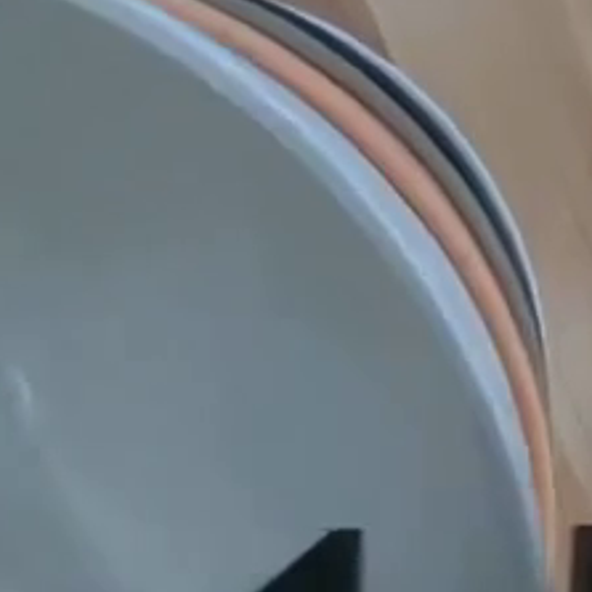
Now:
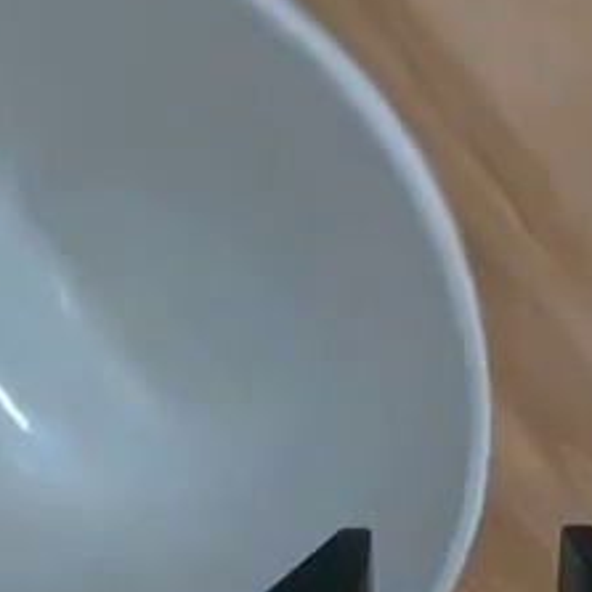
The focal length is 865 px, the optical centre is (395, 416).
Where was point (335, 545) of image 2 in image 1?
on the gripper
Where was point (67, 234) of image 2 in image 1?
out of view
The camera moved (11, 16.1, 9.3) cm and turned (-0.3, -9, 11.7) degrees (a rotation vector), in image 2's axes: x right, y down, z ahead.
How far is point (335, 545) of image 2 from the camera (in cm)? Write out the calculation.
Match in image 1: it moves with the camera, so can't triangulate
Depth ≈ 9.9 cm
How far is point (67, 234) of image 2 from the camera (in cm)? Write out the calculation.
Match in image 1: out of view, so can't triangulate
Depth ≈ 19.4 cm
